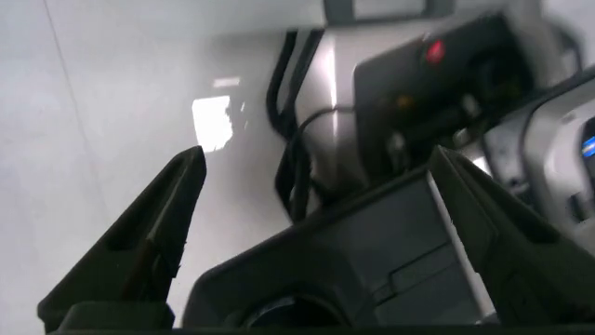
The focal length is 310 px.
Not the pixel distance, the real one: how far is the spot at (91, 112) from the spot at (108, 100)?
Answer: about 3.7 centimetres
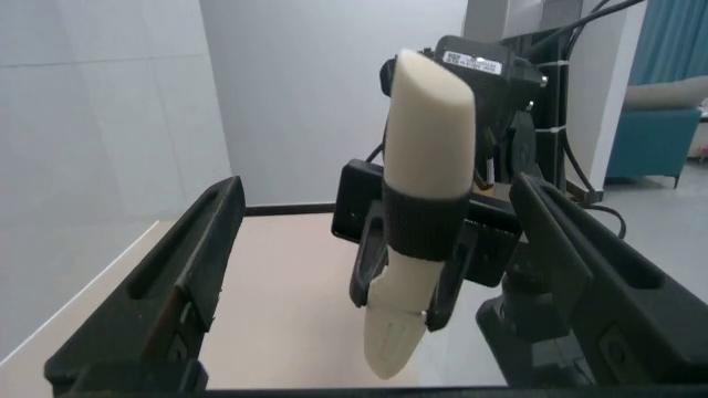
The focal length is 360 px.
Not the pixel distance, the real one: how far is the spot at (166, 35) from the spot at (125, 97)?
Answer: about 28.1 centimetres
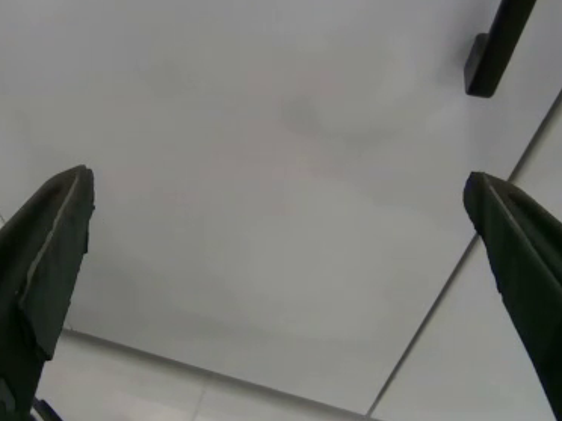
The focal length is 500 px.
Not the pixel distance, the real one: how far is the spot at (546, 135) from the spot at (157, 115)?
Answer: about 22.4 centimetres
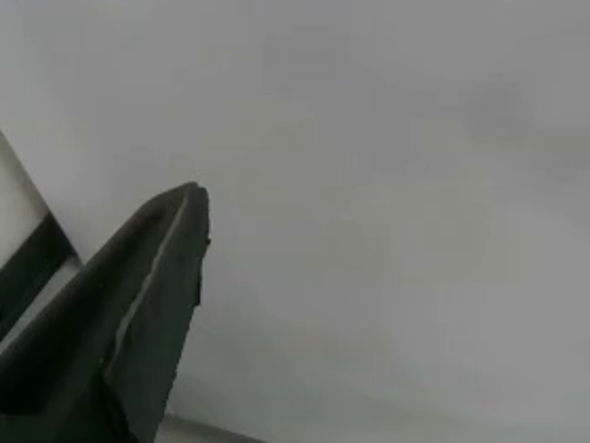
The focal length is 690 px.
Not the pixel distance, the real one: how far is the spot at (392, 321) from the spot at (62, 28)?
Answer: about 24.6 centimetres
